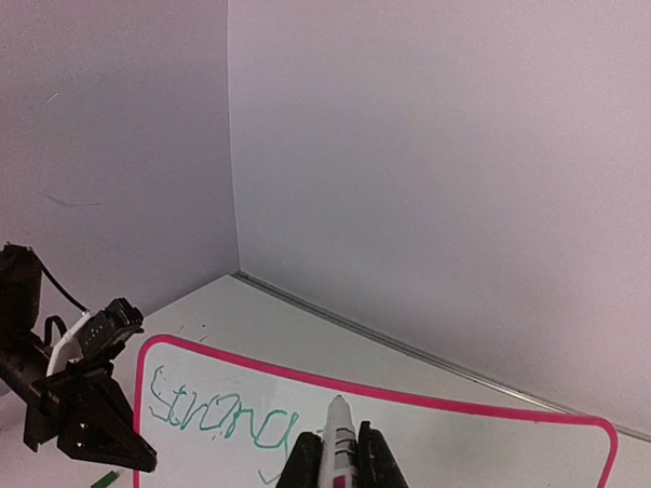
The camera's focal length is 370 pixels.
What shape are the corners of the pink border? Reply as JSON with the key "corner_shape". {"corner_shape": "rounded"}
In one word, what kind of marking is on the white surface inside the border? Handwriting
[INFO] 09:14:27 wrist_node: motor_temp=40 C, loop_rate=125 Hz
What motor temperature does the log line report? The log line reports a motor temperature of 40 C.
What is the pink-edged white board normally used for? It is normally used for writing or drawing on with markers that can be wiped off.
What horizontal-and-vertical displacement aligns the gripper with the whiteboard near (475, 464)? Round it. right by 9 centimeters, down by 13 centimeters
